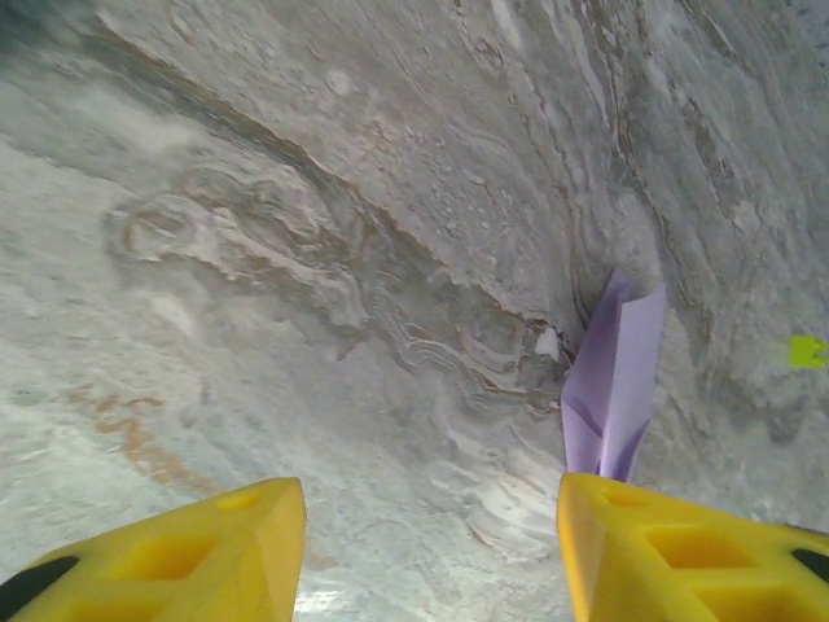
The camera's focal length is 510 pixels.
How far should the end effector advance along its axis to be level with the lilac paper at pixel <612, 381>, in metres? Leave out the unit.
0.172
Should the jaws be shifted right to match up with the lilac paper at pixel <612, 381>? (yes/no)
Yes.
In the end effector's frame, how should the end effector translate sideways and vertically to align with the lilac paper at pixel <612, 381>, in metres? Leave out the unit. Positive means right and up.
(0.104, -0.086)
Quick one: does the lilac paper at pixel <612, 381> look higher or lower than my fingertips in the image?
Higher.
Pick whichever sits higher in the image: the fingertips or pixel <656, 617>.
The fingertips.
